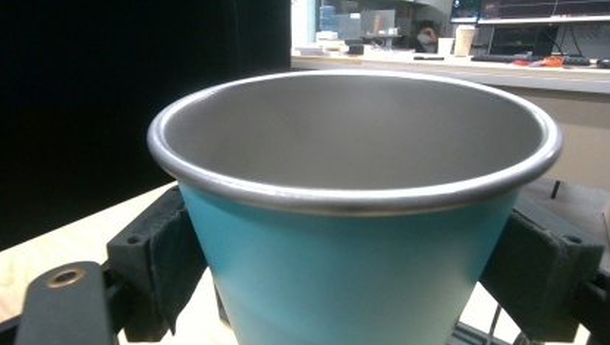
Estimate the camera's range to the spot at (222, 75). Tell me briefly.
Estimated at 130.0 centimeters.
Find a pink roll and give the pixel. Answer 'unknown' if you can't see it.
unknown
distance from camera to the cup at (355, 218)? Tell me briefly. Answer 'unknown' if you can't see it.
Roughly 4.4 centimeters.
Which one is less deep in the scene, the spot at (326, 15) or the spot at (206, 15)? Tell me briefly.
Should be the spot at (206, 15).
